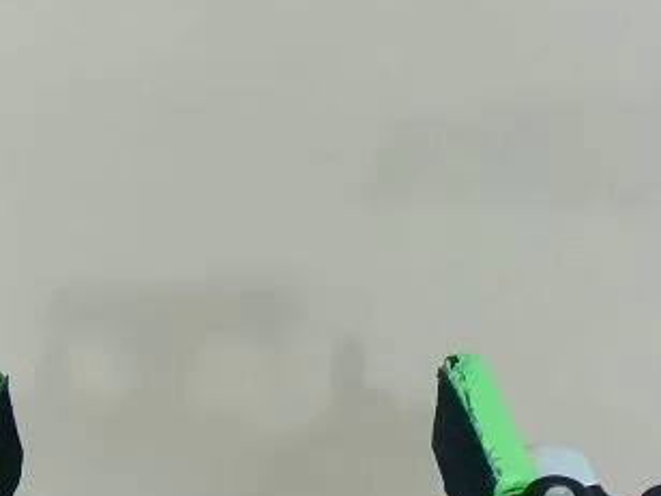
**Question:** Please report the distance between the lens and the spot at (3, 361).
**Answer:** The z-distance from the camera to the spot at (3, 361) is 253 mm.

**Question:** Check whether the distance from the camera to the spot at (241, 110) exceeds 120 mm. Write 1 for yes and 0 for no.
**Answer:** 1

**Question:** What depth does the camera see the spot at (142, 374) at?
**Answer:** The camera sees the spot at (142, 374) at a depth of 256 mm.

**Question:** Any idea how far the spot at (466, 232) is from the spot at (430, 142)?
**Answer:** The Euclidean distance from the spot at (466, 232) to the spot at (430, 142) measures 33 mm.

**Question:** Find the distance between the spot at (181, 138) and the camera.
**Answer:** From where the picture was taken, the spot at (181, 138) is about 260 mm away.

**Question:** depth of the spot at (430, 142)
**Answer:** The depth of the spot at (430, 142) is 262 mm.

